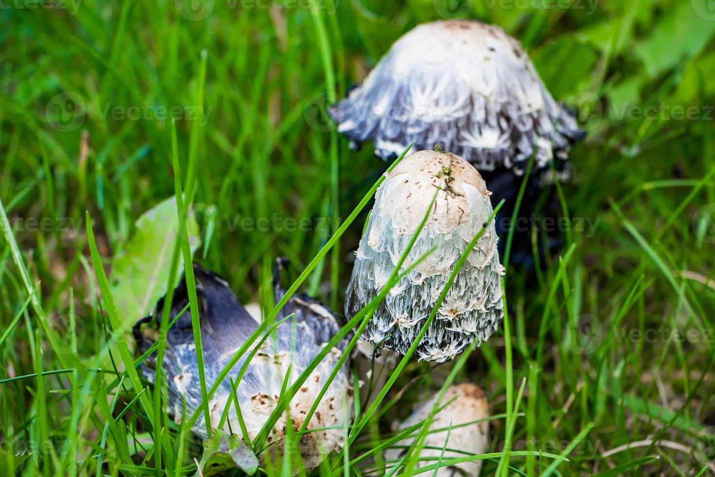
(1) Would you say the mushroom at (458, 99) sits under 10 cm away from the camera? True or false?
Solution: false
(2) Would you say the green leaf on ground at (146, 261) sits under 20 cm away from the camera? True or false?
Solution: false
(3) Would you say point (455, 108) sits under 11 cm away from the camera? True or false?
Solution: false
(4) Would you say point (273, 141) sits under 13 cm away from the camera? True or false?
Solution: false
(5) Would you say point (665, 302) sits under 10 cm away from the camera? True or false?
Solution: false
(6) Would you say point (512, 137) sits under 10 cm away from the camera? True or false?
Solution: false
